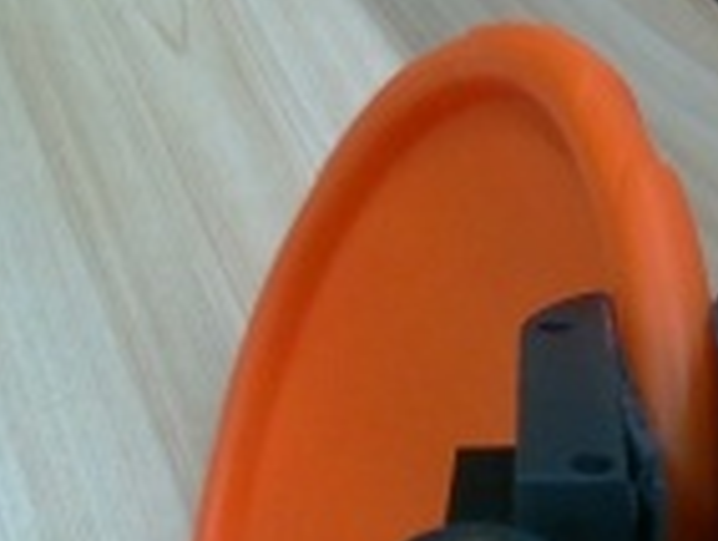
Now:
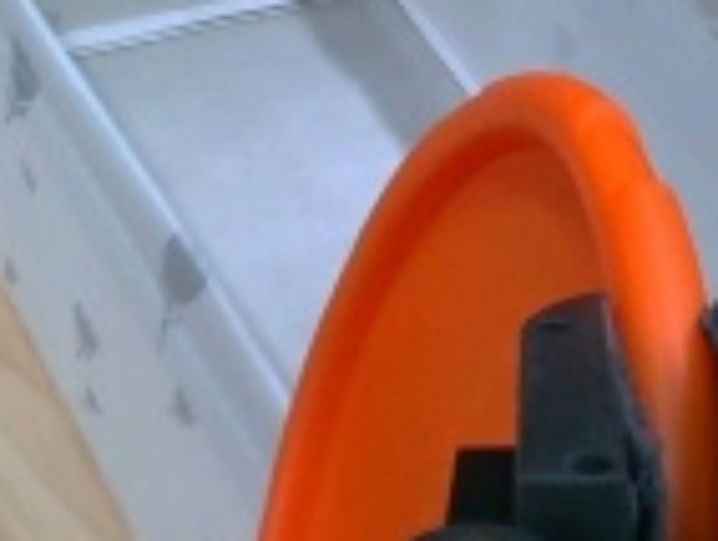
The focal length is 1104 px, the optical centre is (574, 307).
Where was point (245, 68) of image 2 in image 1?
out of view
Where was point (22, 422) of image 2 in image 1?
out of view
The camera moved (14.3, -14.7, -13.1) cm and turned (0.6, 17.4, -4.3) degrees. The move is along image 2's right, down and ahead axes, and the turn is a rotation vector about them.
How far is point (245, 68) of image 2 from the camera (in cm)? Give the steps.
In image 1: out of view, so can't triangulate
Depth by eye ≈ 58.0 cm
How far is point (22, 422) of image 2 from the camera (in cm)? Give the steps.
In image 1: out of view, so can't triangulate
Depth by eye ≈ 44.4 cm
